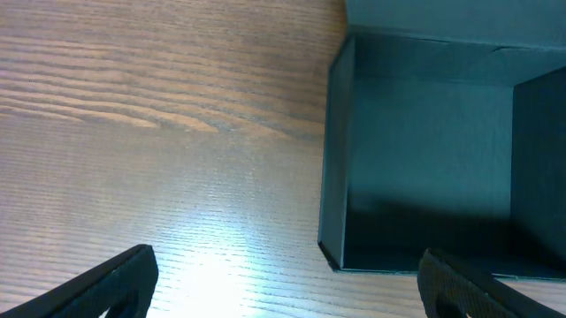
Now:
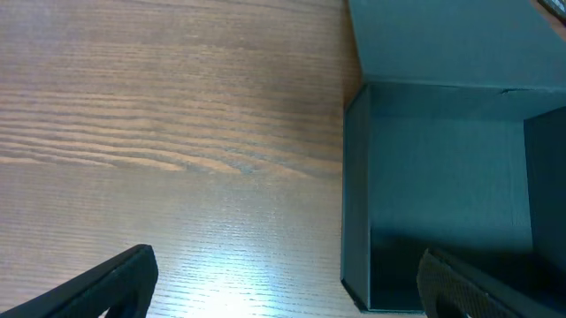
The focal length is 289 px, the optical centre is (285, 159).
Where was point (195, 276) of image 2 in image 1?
[169, 236]
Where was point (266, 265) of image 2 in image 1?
[243, 226]
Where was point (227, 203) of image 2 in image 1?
[203, 163]
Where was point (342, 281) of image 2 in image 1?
[319, 243]
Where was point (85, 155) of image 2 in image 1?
[50, 108]
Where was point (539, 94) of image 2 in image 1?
[533, 53]
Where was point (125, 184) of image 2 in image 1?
[94, 140]
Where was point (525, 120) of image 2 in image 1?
[517, 85]
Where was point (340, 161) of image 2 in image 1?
[322, 122]
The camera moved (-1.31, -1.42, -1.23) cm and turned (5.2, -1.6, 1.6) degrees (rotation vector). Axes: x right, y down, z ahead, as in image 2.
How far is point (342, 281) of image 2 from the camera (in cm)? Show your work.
Match in image 1: (319, 243)
Lens distortion: small
Without the rotation = (319, 243) rotated by (-5.2, 1.6, -1.6) degrees = (331, 272)
Parallax in x = 331 - 342 = -11 px
Pixels from centre = 331 - 285 = 46 px
Depth = (focal length * move right - pixels from centre * move ahead) / parallax = (289 * (-1.31) - 46 * (-1.23)) / (-11) = (-378.59 - (-56.58)) / (-11) = -322.01 / (-11) = 29.3 cm
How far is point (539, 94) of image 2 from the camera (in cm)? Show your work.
Match in image 1: (533, 53)
Lens distortion: small
Without the rotation = (533, 53) rotated by (-5.2, 1.6, -1.6) degrees = (537, 73)
Parallax in y = 73 - 94 = -21 px
Pixels from centre = 73 - 159 = -86 px
Depth = (focal length * move down - pixels from centre * move ahead) / parallax = (289 * (-1.42) - (-86) * (-1.23)) / (-21) = (-410.38 - 105.78) / (-21) = -516.16 / (-21) = 24.6 cm
